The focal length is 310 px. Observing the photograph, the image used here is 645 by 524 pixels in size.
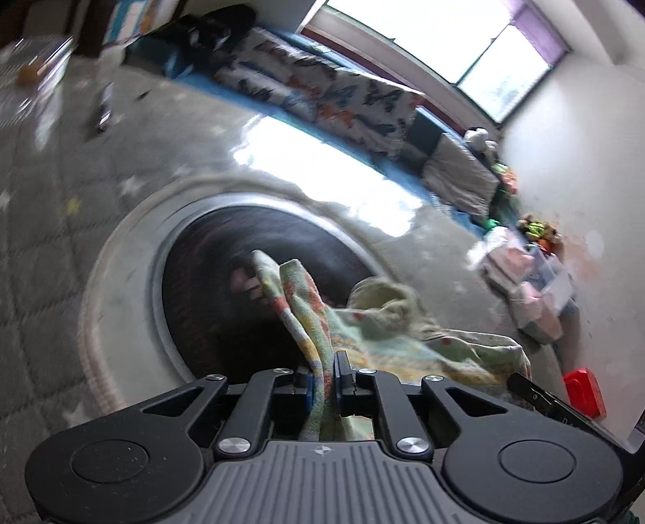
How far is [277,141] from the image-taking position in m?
0.433

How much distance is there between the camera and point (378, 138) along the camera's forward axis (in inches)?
68.28

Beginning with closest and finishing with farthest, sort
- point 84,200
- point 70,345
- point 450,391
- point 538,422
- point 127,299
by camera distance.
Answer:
point 538,422 → point 450,391 → point 70,345 → point 127,299 → point 84,200

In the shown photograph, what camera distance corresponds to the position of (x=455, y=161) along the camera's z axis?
74.56 inches

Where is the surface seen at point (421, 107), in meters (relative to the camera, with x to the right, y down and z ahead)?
(0.724, -1.151, 1.971)

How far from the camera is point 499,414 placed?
0.206ft

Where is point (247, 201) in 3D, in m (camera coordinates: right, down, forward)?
(-0.077, -0.064, 0.307)

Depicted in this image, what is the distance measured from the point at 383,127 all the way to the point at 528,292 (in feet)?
5.035

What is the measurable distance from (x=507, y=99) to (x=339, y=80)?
2020 millimetres

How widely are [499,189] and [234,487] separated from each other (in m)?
2.575

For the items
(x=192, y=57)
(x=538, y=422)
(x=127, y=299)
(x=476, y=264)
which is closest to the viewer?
(x=538, y=422)

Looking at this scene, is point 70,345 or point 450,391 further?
point 70,345

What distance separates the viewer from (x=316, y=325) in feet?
0.516

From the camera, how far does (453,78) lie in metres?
2.297

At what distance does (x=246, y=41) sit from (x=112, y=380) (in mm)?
1850

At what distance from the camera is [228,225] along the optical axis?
27.1 cm

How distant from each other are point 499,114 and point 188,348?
336.5 centimetres

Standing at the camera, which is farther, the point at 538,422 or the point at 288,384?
the point at 288,384

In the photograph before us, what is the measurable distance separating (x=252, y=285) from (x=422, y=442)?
203mm

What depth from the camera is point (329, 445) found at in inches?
2.31

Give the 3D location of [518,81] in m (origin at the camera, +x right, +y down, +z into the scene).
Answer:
(1.936, -1.849, 2.190)

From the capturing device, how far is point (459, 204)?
6.164 feet

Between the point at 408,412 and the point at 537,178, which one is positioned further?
the point at 537,178
